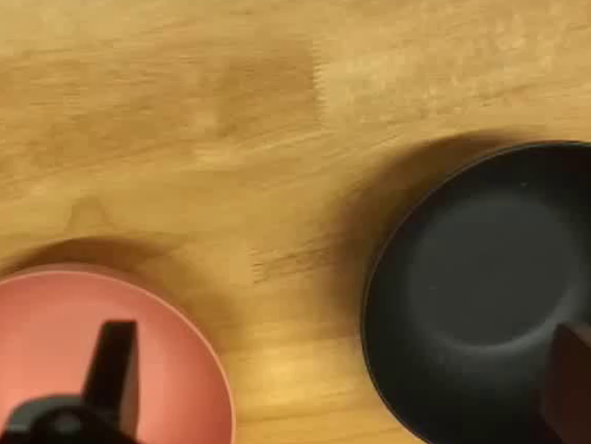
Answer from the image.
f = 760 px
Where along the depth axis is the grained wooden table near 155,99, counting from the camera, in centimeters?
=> 40.7 centimeters
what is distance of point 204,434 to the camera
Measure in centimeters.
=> 43.6 centimeters
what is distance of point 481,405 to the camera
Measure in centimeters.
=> 43.9 centimeters
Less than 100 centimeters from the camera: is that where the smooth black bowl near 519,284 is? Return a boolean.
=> true
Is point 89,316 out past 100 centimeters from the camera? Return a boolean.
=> false
